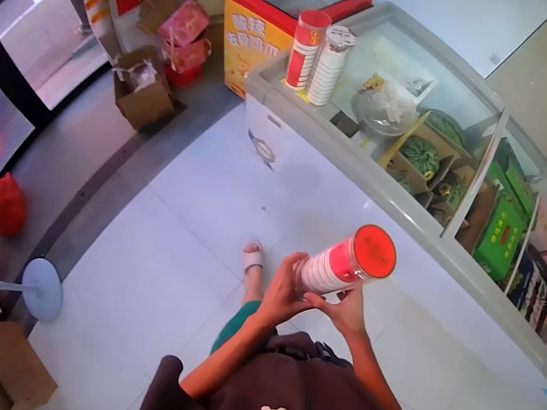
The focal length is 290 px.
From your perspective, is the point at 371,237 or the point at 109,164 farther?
the point at 109,164

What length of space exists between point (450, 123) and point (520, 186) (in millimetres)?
469

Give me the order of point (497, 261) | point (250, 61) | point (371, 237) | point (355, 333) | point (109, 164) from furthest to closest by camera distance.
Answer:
1. point (109, 164)
2. point (250, 61)
3. point (497, 261)
4. point (355, 333)
5. point (371, 237)

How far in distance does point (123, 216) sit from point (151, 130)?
21.86 inches

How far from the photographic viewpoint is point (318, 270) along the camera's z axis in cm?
49.0

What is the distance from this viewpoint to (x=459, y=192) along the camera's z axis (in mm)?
1038

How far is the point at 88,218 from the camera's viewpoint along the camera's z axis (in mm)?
1482

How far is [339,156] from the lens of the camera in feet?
2.83

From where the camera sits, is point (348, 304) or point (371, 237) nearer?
point (371, 237)

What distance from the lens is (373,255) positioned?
1.327 feet

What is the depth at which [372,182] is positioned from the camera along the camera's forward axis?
83.4 centimetres

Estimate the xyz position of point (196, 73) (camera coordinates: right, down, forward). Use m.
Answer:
(-0.562, -0.913, 1.810)

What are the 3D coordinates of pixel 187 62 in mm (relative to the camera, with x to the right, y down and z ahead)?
(-606, -944, 1701)

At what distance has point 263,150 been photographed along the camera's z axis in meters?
1.20

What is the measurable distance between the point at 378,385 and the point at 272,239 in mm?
1139

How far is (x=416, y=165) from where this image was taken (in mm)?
1073

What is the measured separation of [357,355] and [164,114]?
1684mm

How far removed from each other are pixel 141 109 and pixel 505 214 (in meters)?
1.94

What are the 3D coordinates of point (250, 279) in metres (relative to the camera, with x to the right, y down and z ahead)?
(-0.125, 0.380, 1.447)

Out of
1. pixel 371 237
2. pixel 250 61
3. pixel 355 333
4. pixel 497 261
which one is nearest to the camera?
pixel 371 237

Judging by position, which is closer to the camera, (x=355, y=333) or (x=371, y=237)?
(x=371, y=237)

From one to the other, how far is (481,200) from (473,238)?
0.878 feet

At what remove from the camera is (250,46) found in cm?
129.9
